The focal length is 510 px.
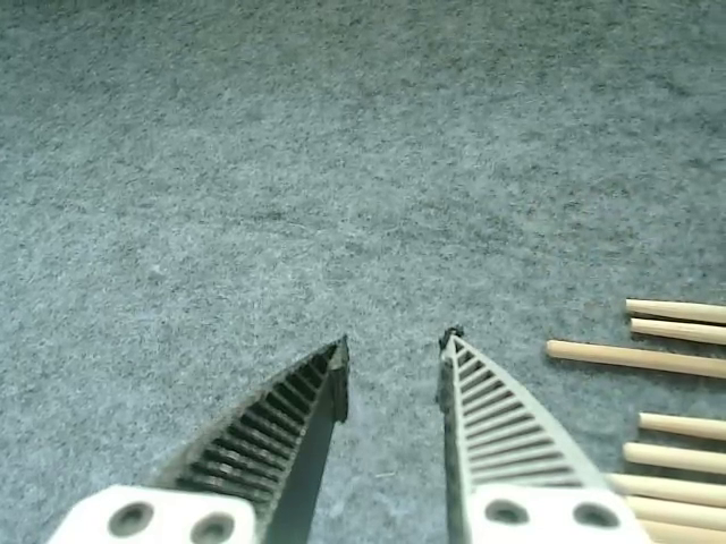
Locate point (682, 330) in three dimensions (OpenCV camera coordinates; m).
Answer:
(0.104, 0.020, 0.168)

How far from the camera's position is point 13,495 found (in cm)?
18.7

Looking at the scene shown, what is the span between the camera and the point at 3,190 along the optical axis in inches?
10.72

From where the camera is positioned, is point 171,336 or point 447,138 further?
point 447,138

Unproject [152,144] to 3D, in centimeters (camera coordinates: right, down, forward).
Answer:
(-11.1, -6.6, 26.9)

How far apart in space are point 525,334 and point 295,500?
11.6cm

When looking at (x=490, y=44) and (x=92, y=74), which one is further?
(x=92, y=74)

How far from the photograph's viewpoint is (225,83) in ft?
0.93

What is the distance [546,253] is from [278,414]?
0.13 metres

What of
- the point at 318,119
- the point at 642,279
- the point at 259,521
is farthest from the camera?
the point at 318,119

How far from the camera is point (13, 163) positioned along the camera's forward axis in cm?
28.2

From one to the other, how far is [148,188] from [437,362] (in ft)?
0.55

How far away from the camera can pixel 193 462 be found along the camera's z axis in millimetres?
86

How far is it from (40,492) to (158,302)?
8.0 centimetres

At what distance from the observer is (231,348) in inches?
7.88

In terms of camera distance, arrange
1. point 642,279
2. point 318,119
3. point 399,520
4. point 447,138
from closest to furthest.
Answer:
point 399,520
point 642,279
point 447,138
point 318,119

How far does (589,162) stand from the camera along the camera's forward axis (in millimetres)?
212

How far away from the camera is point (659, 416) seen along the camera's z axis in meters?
0.16

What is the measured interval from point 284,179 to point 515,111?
11.1 centimetres

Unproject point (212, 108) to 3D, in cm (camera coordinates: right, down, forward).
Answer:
(-8.1, -8.7, 27.5)

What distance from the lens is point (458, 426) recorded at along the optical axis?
96 millimetres

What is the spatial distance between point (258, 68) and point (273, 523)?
261 millimetres
